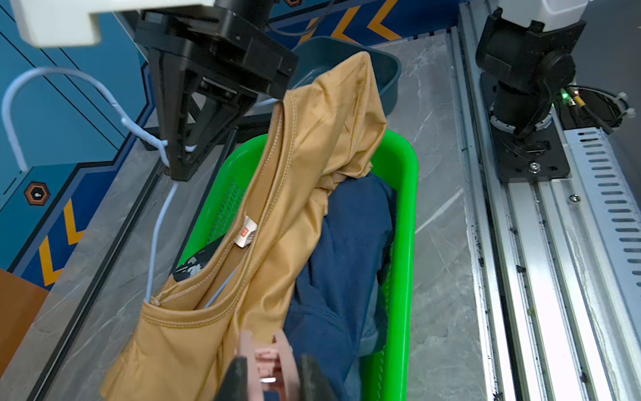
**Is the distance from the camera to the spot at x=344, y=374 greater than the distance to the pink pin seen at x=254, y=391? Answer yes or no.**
yes

